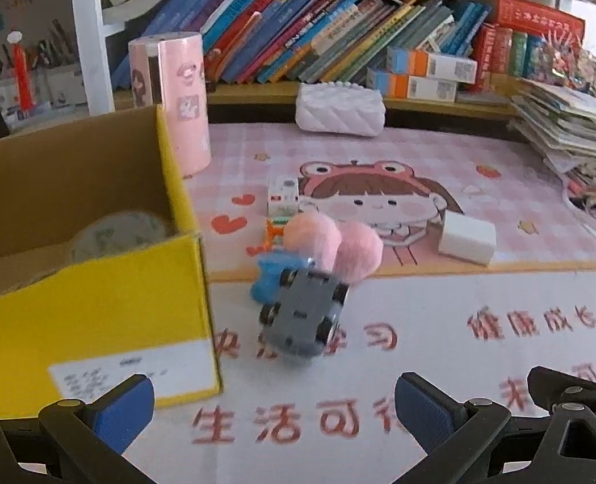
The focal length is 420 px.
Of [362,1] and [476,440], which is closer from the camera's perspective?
[476,440]

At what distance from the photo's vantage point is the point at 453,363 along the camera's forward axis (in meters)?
0.268

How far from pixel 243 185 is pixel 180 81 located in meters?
0.133

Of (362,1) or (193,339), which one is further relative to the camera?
(362,1)

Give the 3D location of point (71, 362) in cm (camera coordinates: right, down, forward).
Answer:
(-11.5, 6.0, 18.7)

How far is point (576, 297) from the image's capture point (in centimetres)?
32.8

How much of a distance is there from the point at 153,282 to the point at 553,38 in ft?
2.577

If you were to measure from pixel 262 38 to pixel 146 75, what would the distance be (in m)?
0.306

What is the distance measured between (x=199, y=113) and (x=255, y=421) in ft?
1.129

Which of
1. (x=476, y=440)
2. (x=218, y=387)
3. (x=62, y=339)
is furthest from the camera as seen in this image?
(x=218, y=387)

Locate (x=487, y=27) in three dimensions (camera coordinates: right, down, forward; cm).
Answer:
(33.8, -38.5, 63.0)

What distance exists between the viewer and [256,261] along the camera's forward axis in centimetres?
35.2

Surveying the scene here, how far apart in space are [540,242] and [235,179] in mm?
342

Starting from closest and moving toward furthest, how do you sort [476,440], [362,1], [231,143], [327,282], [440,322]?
[476,440] → [327,282] → [440,322] → [231,143] → [362,1]

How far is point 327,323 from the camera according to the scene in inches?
9.56

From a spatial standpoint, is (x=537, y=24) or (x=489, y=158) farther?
(x=537, y=24)

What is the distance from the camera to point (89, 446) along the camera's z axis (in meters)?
0.070

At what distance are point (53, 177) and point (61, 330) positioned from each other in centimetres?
21.5

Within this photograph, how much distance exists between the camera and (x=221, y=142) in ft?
1.853

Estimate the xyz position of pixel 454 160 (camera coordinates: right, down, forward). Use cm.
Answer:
(21.7, -11.5, 55.3)

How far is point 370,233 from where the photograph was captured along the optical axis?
31.6 cm

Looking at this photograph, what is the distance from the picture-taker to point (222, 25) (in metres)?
0.622

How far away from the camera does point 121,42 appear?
24.44 inches
